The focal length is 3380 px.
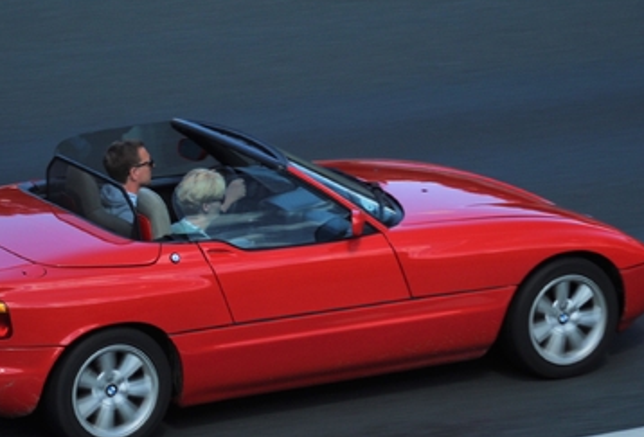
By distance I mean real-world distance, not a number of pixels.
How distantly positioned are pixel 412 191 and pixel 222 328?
2.41 meters

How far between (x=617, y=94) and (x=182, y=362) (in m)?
11.3

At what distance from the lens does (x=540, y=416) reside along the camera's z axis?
616 inches

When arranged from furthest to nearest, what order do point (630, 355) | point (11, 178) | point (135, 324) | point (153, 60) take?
point (153, 60)
point (11, 178)
point (630, 355)
point (135, 324)

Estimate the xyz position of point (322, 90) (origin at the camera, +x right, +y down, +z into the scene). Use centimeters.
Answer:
(1, -98, 2596)

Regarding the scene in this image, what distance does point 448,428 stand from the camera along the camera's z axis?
15419mm

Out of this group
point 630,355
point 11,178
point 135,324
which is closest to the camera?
point 135,324

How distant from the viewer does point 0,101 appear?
25.7m

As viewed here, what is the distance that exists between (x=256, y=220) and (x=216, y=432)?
999mm

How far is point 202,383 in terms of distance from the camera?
15068mm

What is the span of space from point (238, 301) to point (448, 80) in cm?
1153

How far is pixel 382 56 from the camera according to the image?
27.2 meters

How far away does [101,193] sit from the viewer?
1575cm

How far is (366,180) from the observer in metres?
17.6

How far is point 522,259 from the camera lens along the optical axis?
16141mm

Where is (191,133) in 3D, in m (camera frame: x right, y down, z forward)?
(-0.65, -0.42, 16.72)

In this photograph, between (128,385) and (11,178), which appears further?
(11,178)

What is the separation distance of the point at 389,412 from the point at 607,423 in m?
1.06

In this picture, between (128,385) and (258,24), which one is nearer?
(128,385)

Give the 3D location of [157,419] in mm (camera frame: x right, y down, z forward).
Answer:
(-725, 887, 14880)

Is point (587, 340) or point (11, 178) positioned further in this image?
point (11, 178)

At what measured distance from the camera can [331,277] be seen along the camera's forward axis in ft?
50.6

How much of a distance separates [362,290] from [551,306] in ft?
4.35
